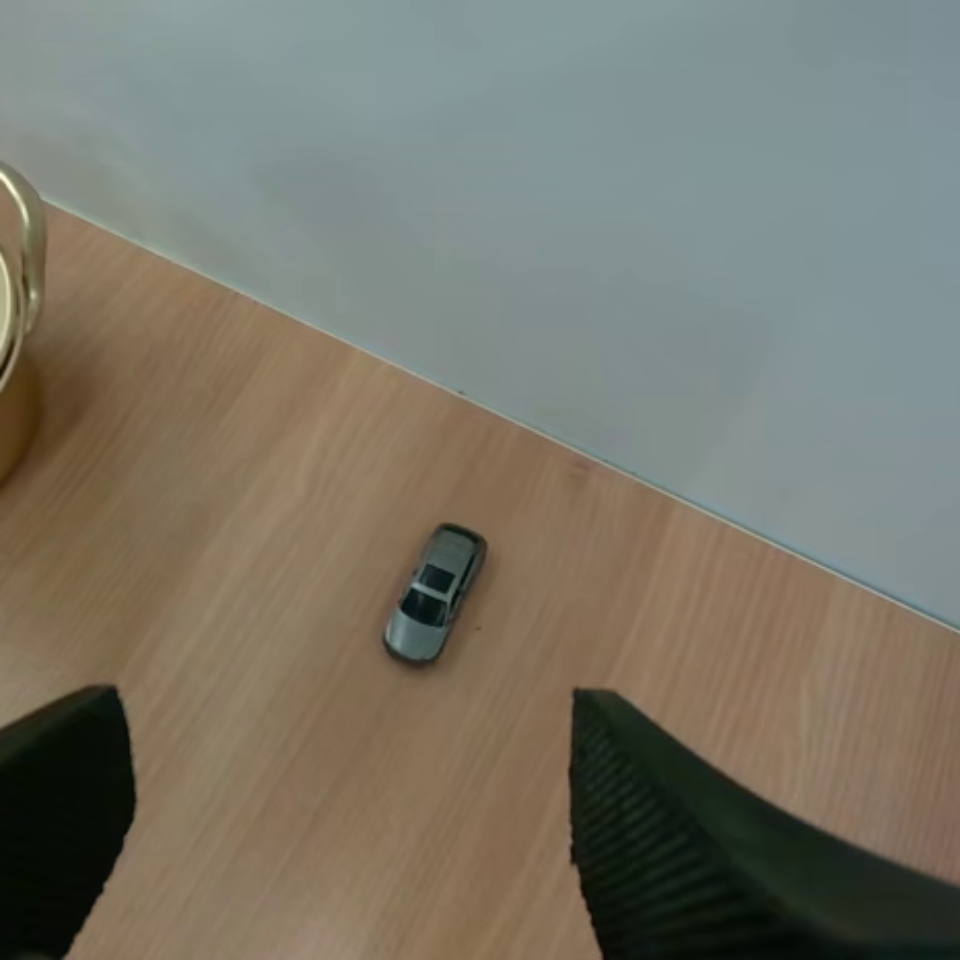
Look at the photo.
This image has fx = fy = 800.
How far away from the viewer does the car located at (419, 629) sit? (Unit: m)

0.344

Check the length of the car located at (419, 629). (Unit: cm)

6.4

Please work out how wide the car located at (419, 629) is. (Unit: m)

0.025

